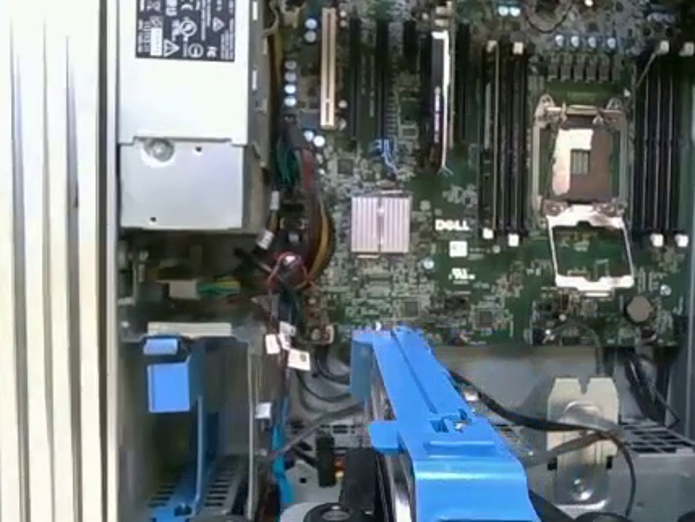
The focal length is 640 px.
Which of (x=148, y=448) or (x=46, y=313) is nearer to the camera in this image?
(x=148, y=448)

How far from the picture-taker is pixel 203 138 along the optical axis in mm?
337

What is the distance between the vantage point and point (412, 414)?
143 millimetres

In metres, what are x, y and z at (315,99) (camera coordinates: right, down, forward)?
(-0.024, -0.120, 0.485)

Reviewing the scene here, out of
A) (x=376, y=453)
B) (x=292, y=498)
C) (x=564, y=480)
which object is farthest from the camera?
(x=564, y=480)

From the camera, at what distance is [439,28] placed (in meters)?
0.431

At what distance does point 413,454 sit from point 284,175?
360mm

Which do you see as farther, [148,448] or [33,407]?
[33,407]

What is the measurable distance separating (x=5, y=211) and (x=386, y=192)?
29.4 centimetres

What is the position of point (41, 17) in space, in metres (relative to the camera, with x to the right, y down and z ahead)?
(-0.235, -0.187, 0.502)

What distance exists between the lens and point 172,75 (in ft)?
1.102

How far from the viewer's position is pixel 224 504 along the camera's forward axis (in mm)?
380

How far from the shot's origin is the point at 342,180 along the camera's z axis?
0.488 metres

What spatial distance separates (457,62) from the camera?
0.487 m

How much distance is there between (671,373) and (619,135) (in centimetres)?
20.0

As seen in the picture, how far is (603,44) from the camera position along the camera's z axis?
19.53 inches

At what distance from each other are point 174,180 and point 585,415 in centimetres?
29.6
